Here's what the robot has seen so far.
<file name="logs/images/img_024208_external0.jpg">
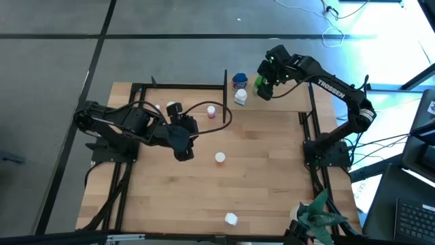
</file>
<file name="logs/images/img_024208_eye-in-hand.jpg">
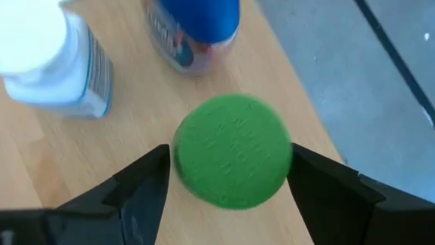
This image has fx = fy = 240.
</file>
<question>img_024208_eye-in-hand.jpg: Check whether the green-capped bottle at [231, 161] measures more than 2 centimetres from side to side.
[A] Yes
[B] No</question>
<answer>[A] Yes</answer>
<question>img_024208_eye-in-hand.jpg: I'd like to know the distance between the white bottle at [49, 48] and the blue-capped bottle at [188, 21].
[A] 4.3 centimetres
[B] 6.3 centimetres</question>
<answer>[B] 6.3 centimetres</answer>
